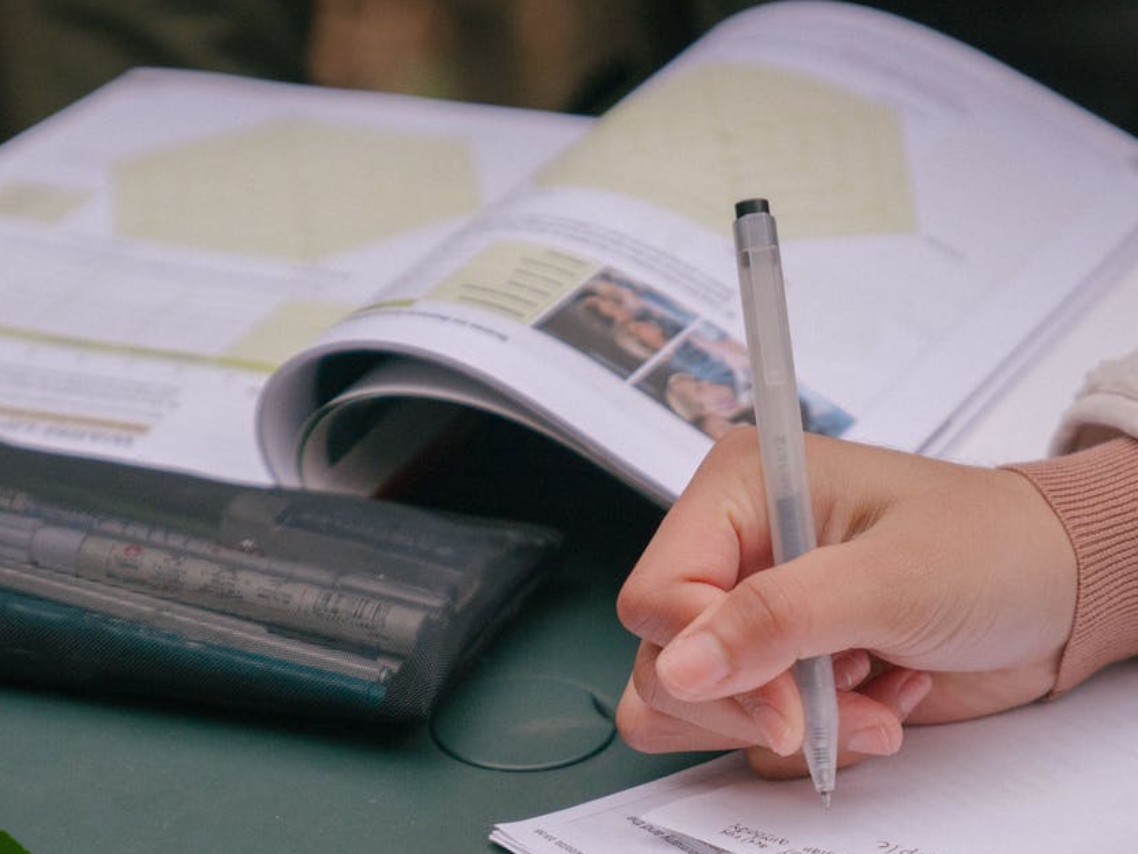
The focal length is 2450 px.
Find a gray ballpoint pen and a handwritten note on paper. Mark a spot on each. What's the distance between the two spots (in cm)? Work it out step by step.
Gray ballpoint pen: pixel (782, 461), depth ~ 51.2 cm
Handwritten note on paper: pixel (1100, 794), depth ~ 51.1 cm
Gap across the image ~ 9.6 cm
Depth gap = 51.2 - 51.1 = 0.1 cm
Total distance = sqrt(gap across the image**2 + depth gap**2) = sqrt(9.6**2 + 0.1**2) = 9.6 cm
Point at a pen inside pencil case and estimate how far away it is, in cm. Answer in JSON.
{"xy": [134, 610], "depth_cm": 55.5}
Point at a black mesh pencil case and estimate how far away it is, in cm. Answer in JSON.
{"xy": [157, 579], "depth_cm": 56.1}
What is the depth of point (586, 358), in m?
0.59
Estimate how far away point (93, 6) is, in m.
0.99
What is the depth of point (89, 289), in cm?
72.0
